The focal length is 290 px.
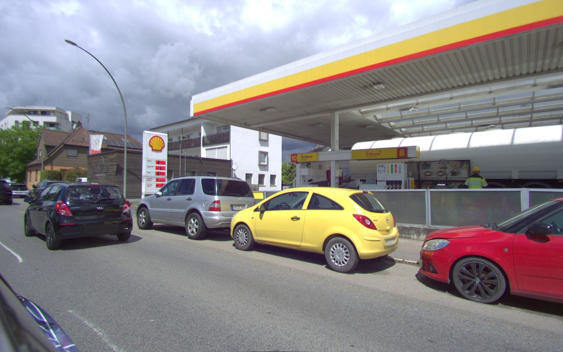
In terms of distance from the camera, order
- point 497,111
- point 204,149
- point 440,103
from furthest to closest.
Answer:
point 204,149 > point 497,111 > point 440,103

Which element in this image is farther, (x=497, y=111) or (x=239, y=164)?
(x=239, y=164)

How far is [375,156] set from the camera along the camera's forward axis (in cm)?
1290

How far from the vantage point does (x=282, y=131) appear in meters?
20.3

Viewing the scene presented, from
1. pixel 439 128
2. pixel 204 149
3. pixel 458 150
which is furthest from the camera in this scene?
pixel 204 149

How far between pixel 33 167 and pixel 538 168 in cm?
4998

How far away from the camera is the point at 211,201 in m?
7.72

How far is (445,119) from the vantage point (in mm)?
17617

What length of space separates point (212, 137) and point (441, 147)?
2686cm

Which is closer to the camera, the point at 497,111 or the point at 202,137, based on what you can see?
the point at 497,111

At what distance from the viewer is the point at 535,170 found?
10793 millimetres

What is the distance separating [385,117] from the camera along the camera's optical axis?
57.6 ft

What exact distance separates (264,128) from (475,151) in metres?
11.7

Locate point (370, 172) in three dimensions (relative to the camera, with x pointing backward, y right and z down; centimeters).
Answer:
(-1487, 475, -12)

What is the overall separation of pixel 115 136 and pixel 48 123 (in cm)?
4417

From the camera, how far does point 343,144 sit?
1018 inches

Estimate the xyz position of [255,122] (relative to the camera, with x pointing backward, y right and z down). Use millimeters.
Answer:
(-17336, -1299, -3021)

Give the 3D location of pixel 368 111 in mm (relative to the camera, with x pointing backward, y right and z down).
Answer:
(-15930, 4953, -3375)

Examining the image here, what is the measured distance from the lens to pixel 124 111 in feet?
65.9

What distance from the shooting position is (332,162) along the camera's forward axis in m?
14.4

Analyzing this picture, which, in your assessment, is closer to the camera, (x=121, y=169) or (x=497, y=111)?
(x=497, y=111)

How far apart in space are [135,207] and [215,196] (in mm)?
1916

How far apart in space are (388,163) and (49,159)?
4137 cm
